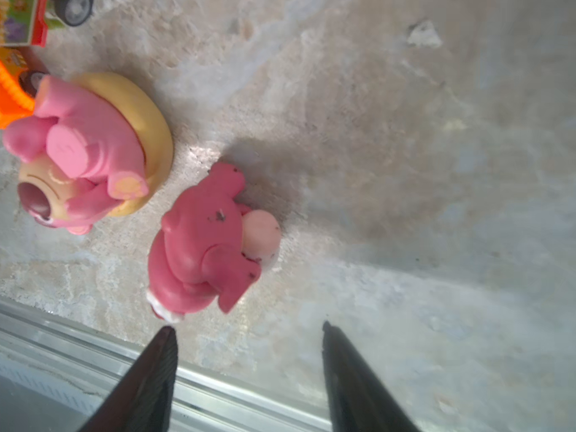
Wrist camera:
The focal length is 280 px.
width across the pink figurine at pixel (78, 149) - 1.7 inches
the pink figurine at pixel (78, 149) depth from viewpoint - 3.6 inches
